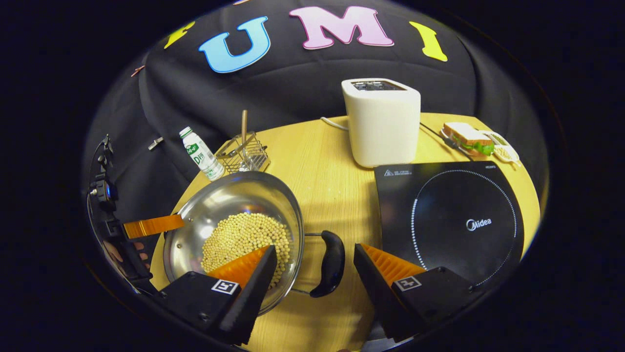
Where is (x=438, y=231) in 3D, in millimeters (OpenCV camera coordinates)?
(145, 68, 129)

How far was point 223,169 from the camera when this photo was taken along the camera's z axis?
419 millimetres

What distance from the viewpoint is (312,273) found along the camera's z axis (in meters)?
0.183

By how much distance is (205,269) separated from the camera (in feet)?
0.652

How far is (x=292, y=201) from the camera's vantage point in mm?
192

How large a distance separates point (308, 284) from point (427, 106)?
842 mm

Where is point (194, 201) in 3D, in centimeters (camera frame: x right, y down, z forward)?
(-24.3, 5.1, 24.7)

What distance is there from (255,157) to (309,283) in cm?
33.3

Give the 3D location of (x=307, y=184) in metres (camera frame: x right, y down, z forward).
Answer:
(-0.012, 0.010, 0.312)

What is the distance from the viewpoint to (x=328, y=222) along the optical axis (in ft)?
0.785

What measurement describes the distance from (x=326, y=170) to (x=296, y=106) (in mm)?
422

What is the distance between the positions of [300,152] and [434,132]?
0.379 m

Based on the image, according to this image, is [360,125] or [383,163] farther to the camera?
[383,163]

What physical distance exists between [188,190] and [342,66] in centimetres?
75.4

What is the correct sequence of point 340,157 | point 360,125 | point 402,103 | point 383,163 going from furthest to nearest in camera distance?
point 340,157, point 383,163, point 360,125, point 402,103

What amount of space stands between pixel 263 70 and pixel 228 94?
7.52 inches

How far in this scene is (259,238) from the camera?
0.778 feet

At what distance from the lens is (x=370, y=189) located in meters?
0.265

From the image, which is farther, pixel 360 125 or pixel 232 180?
pixel 232 180

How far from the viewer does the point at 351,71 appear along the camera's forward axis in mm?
455

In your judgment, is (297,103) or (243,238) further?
(297,103)

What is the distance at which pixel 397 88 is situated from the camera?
0.733ft

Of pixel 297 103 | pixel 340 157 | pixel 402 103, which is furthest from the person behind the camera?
pixel 297 103
